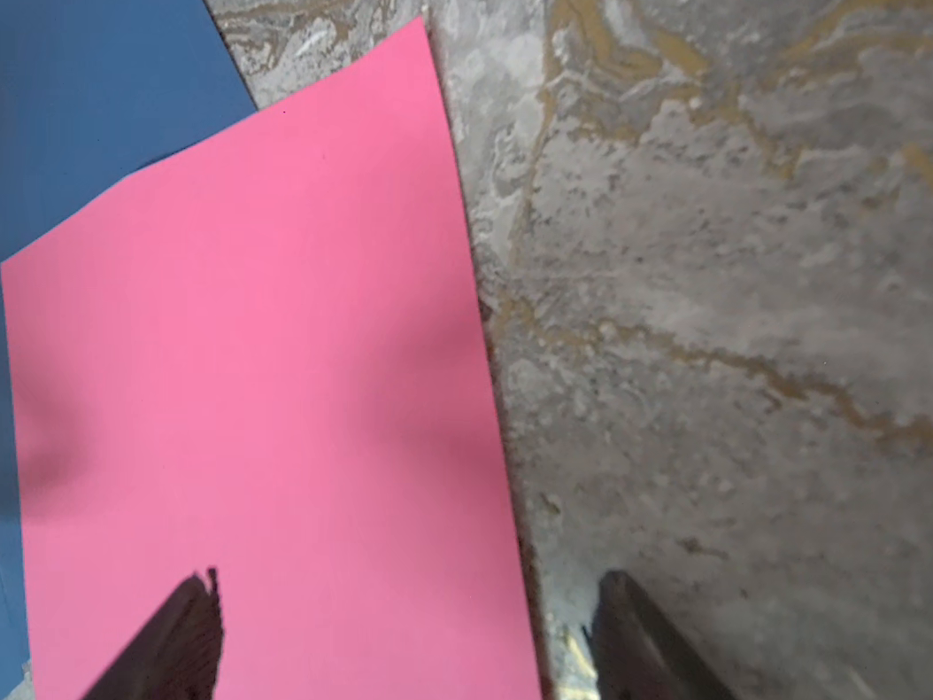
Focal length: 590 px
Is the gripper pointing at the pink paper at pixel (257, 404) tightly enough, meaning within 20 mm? no
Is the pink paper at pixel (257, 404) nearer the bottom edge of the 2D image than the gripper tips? no
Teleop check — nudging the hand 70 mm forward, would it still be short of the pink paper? no
